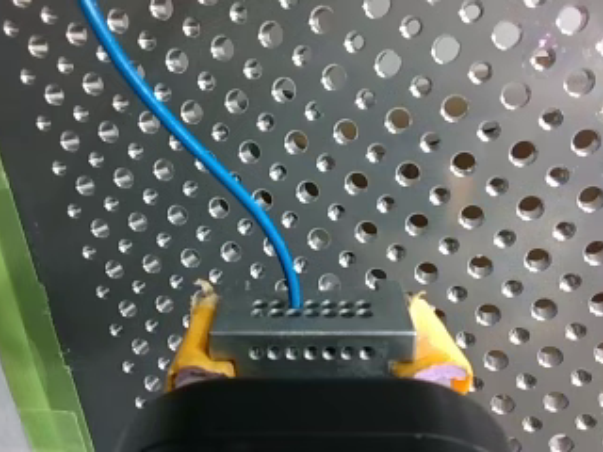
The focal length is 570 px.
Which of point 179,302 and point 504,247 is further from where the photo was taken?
point 179,302

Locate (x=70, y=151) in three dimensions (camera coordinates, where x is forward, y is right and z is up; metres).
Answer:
(0.250, -0.101, 0.033)

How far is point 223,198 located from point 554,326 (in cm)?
14.0

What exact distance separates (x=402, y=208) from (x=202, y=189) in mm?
83

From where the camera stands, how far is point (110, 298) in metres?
0.268

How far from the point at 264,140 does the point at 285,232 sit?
0.126ft

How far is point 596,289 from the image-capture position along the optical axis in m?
0.207

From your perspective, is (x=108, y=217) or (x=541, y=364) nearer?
(x=541, y=364)

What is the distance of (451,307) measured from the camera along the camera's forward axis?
224 millimetres

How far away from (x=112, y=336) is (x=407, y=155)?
166 millimetres

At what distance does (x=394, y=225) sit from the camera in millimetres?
221

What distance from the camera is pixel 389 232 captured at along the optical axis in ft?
0.729

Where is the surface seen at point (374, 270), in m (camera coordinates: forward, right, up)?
(0.232, 0.030, -0.018)

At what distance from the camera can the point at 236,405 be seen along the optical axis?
0.081m

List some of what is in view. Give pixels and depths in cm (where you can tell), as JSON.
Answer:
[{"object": "blue cable", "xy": [202, 155]}, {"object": "connector", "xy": [313, 324], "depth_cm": 11.3}]

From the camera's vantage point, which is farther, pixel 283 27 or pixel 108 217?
pixel 108 217

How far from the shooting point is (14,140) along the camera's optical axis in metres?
0.257

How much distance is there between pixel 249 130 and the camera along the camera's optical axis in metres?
0.225
